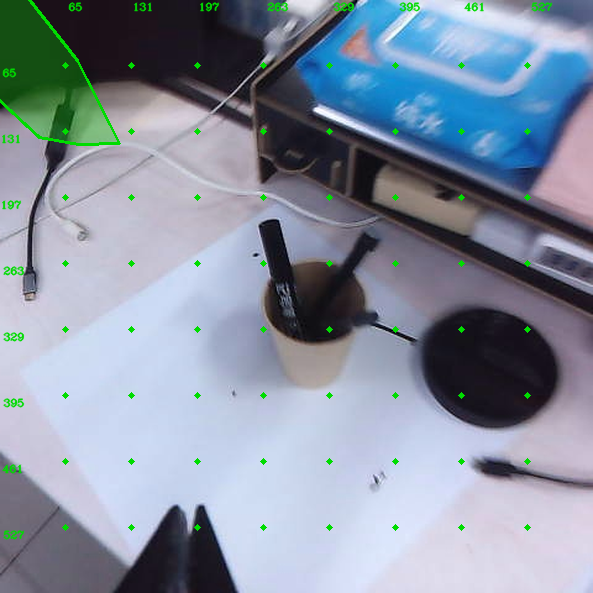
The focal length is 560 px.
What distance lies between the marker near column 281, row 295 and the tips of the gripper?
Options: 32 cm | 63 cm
32 cm
